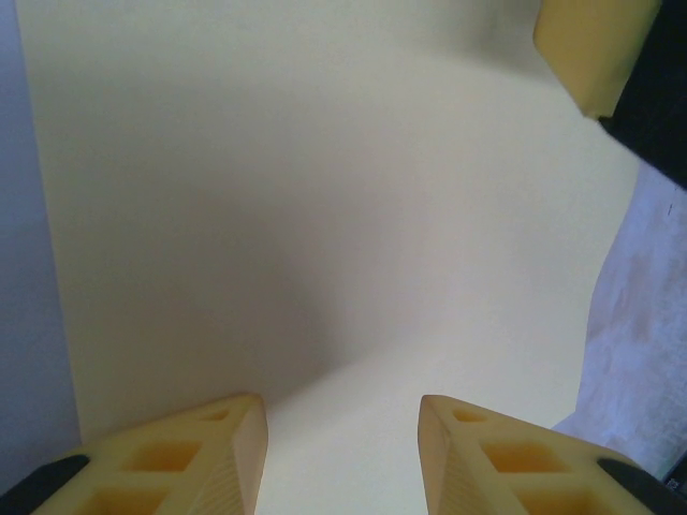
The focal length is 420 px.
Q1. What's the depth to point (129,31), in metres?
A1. 0.067

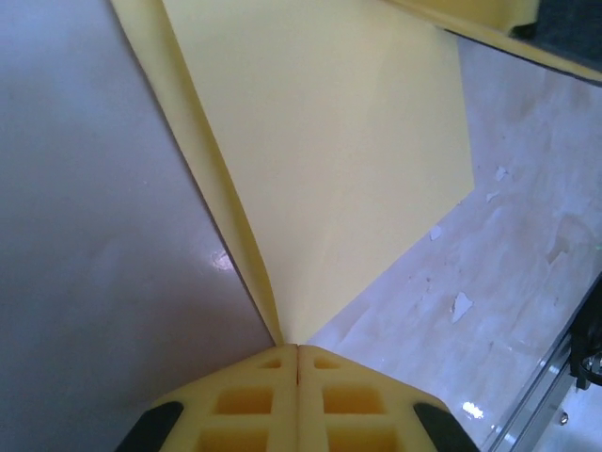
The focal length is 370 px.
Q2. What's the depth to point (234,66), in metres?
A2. 0.075

